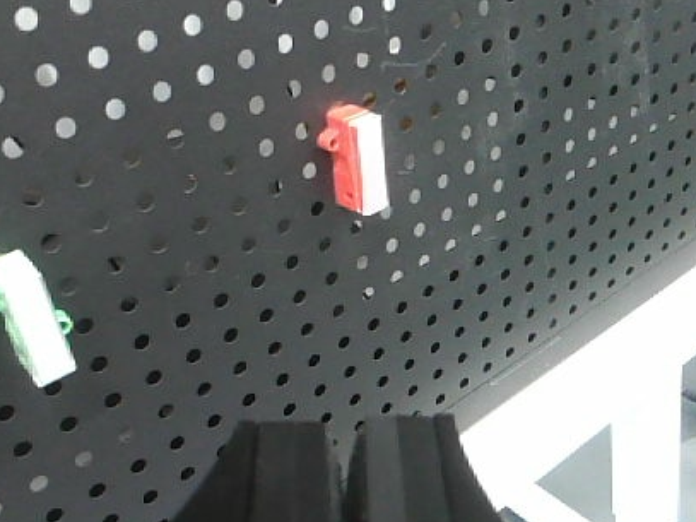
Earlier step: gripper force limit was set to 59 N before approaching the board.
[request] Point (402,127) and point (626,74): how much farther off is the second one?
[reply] About 7.6 cm.
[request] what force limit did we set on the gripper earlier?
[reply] It was set to 59 N.
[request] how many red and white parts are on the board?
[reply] There is one.
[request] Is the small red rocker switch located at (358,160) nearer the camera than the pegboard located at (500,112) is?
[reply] Yes.
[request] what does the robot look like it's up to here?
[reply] It seems to be working with small coloured parts mounted on a perforated board, maybe about to press or grab one.
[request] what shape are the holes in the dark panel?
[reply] They are round.
